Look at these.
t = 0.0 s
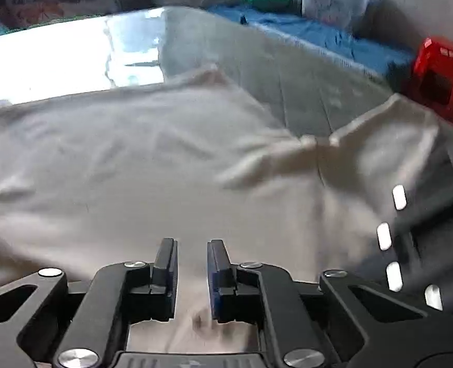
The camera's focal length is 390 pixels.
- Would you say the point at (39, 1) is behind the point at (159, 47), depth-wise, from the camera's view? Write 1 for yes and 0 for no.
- 1
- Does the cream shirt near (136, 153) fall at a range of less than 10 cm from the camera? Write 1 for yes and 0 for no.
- 0
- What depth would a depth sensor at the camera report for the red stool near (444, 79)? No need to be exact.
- 166 cm
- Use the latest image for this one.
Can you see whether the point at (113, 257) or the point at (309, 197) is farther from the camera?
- The point at (309, 197)
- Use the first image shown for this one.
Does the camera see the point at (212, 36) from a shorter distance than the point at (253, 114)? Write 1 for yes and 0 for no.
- 0
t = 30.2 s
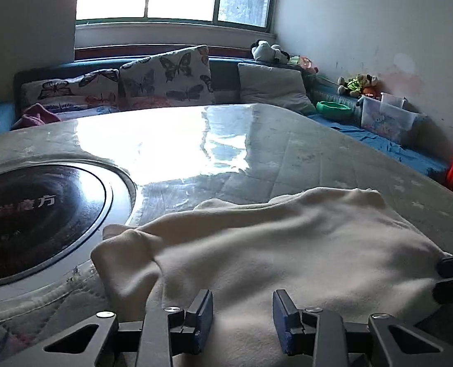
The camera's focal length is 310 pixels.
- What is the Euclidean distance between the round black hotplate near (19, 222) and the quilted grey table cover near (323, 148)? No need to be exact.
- 46 cm
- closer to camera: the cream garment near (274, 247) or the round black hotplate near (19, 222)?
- The cream garment
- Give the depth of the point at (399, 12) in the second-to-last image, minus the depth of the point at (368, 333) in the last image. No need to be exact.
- 185 cm
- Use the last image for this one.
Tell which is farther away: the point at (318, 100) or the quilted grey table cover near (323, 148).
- The point at (318, 100)
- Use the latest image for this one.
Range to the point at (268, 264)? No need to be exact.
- 19 cm
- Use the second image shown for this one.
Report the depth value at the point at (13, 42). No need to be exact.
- 144 cm
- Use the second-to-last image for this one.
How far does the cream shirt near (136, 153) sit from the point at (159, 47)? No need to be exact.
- 29 cm
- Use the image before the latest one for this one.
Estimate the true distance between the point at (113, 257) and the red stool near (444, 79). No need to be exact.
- 193 cm
